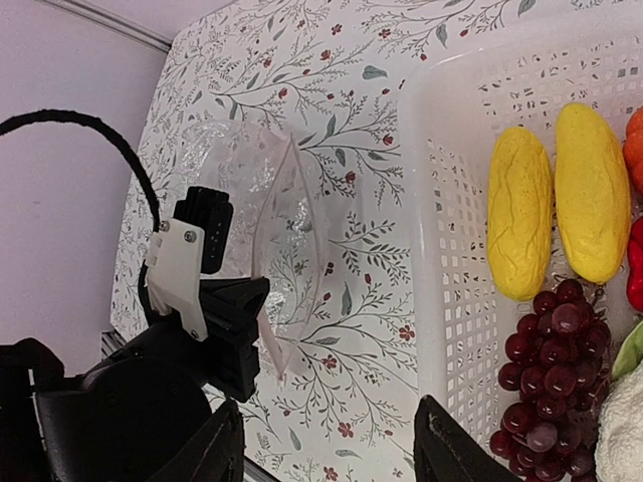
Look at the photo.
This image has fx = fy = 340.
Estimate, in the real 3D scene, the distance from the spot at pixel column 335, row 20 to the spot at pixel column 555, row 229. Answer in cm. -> 35.2 centimeters.
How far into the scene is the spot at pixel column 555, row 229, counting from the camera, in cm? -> 22.0 centimeters.
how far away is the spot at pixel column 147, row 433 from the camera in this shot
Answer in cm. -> 10.8 centimeters.
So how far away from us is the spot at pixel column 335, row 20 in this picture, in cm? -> 37.6 centimeters.
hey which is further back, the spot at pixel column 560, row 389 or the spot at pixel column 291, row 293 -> The spot at pixel column 291, row 293.
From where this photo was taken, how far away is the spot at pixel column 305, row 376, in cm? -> 34.4 centimeters.
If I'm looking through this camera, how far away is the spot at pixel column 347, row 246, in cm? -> 33.3 centimeters.
